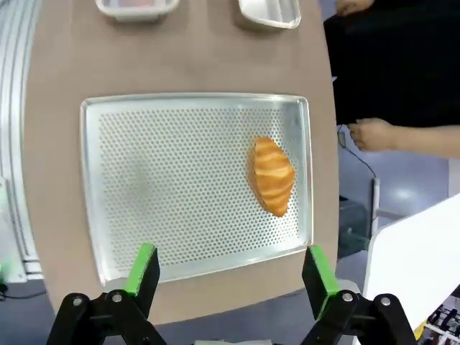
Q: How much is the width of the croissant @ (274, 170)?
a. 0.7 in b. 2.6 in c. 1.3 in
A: b. 2.6 in
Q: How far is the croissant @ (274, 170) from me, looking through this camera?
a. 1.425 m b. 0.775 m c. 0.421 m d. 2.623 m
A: c. 0.421 m
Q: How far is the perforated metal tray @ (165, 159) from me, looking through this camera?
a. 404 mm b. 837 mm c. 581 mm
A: a. 404 mm
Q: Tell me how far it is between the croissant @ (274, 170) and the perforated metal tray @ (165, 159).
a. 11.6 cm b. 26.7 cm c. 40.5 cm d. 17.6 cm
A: d. 17.6 cm
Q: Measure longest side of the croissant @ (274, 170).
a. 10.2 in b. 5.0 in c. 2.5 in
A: b. 5.0 in
